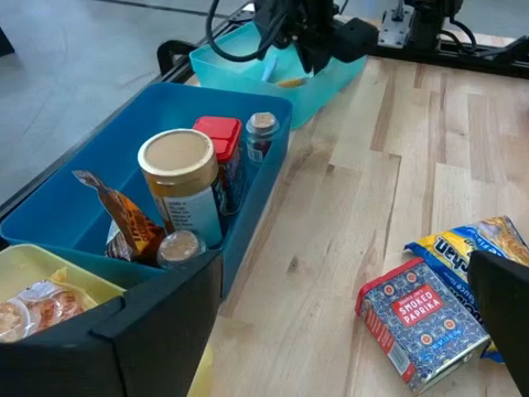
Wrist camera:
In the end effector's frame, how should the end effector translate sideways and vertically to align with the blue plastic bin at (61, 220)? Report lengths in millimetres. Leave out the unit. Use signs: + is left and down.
(255, 75)
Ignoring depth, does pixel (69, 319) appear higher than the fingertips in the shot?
no
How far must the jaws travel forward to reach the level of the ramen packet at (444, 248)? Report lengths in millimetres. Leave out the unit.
196
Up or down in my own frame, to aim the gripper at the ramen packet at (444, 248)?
down
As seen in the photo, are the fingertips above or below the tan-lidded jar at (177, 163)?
below
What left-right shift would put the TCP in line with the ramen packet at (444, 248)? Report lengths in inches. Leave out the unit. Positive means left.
-4.2
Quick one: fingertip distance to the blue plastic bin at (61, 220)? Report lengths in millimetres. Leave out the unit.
341
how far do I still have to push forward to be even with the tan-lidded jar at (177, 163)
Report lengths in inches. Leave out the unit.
7.0
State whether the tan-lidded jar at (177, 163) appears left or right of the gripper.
left
